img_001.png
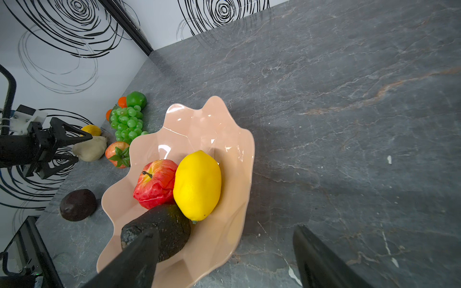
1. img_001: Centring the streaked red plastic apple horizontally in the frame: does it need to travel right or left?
right
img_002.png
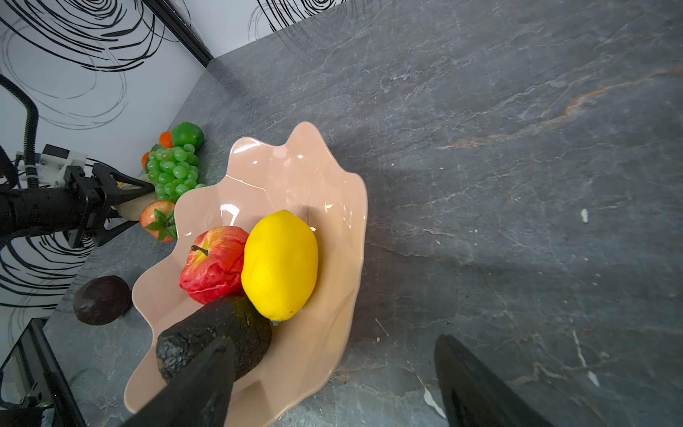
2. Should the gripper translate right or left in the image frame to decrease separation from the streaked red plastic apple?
left
